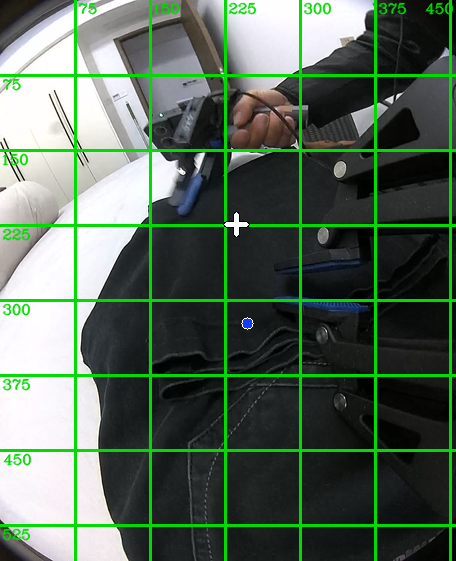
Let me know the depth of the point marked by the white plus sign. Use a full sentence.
The distance from the camera to the point marked by the white plus sign comes out to 18 cm.
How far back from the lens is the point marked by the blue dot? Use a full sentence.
The distance from the camera to the point marked by the blue dot is 12 cm.
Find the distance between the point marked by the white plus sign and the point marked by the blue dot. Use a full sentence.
The distance of the point marked by the white plus sign from the point marked by the blue dot is about 9 cm.
